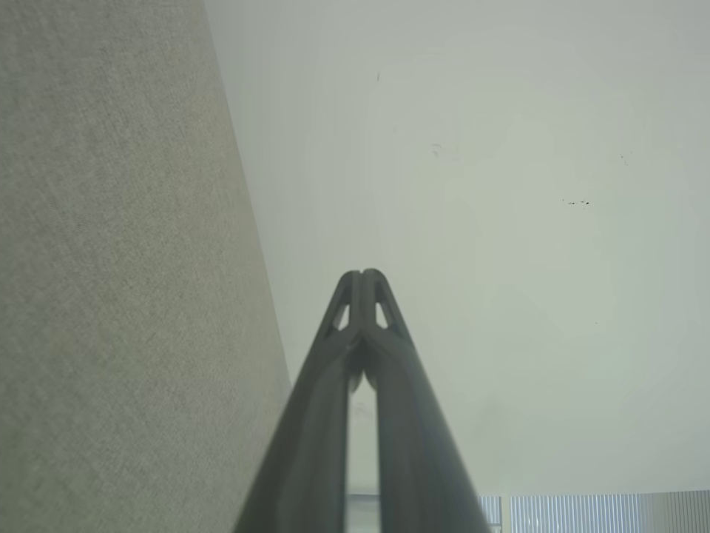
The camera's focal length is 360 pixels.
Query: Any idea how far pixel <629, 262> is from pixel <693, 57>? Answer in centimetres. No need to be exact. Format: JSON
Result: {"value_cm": 34}
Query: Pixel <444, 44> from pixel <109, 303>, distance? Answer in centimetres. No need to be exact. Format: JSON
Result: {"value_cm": 49}
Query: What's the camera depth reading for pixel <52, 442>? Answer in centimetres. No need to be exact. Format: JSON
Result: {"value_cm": 16}
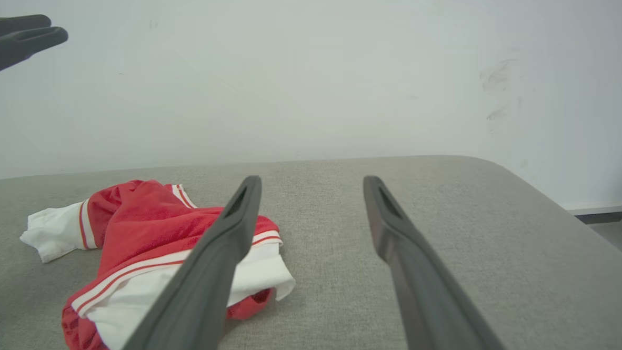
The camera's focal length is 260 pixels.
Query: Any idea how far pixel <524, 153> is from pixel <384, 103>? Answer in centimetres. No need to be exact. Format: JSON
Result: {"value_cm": 39}
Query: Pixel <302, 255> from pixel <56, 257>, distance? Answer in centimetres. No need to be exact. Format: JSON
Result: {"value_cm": 27}
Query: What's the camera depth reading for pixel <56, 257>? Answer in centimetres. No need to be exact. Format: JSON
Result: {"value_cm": 26}
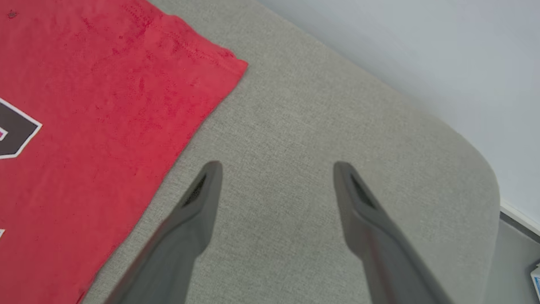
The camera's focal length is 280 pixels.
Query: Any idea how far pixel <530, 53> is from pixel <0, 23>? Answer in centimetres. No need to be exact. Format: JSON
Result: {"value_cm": 58}
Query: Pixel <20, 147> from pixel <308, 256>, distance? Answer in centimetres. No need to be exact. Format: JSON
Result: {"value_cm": 26}
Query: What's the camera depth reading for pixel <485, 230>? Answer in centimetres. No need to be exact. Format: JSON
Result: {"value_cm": 34}
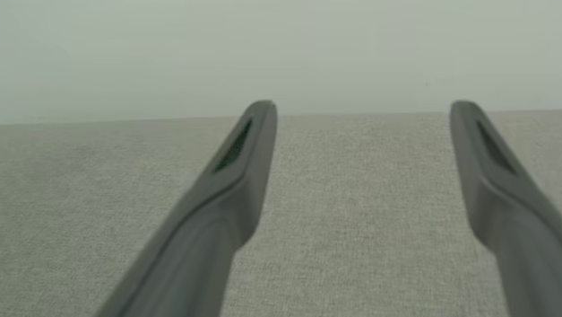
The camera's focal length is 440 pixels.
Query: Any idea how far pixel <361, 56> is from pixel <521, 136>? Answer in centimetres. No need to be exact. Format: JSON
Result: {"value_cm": 29}
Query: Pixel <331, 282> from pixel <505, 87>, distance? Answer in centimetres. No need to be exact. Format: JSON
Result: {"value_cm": 46}
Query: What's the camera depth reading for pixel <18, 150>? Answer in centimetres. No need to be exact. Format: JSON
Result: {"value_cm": 55}
